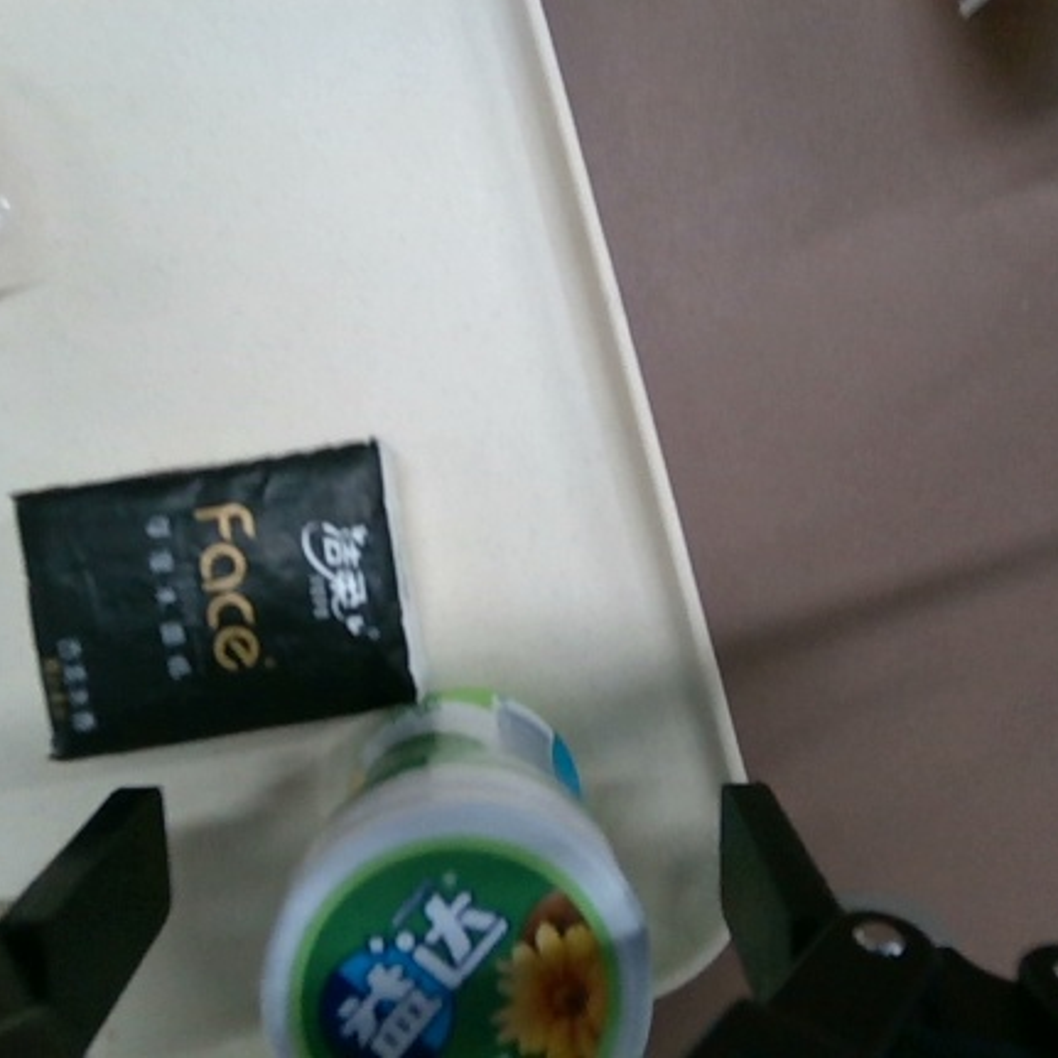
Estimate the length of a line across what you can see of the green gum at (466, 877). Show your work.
Actual span: about 4.7 cm
Endpoints: (293, 877), (624, 877)
Apparent span = 624 - 293 = 331 px
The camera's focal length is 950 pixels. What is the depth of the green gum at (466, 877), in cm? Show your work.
Depth = focal length * actual span / apparent span = 950 * 4.7 / 331 = 13.5 cm
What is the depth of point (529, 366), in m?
0.21
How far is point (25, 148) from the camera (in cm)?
21.0
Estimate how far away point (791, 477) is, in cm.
21.7
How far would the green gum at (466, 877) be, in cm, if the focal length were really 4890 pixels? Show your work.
Depth = focal length * actual span / apparent span = 4890 * 4.7 / 331 = 69.4 cm
